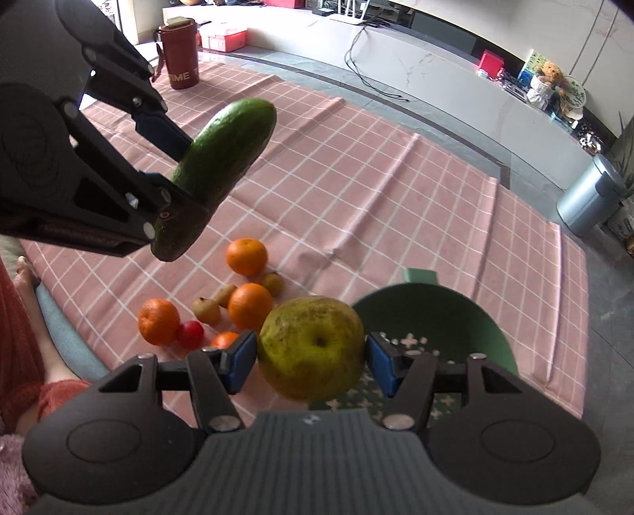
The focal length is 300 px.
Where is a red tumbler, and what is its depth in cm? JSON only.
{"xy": [180, 59], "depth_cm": 47.3}
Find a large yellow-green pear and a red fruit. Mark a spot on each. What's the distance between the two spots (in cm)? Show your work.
Large yellow-green pear: pixel (311, 347), depth ≈ 12.4 cm
Red fruit: pixel (189, 334), depth ≈ 26.7 cm
Difference in the image plane ≈ 12.2 cm
Depth difference = 26.7 - 12.4 = 14.3 cm
Distance = sqrt(difference in the image plane^2 + depth difference^2) = sqrt(12.2^2 + 14.3^2) = 18.8 cm
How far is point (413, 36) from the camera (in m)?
1.312
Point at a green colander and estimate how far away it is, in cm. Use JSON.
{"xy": [471, 317], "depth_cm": 25.4}
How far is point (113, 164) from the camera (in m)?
0.072
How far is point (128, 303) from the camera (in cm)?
29.6
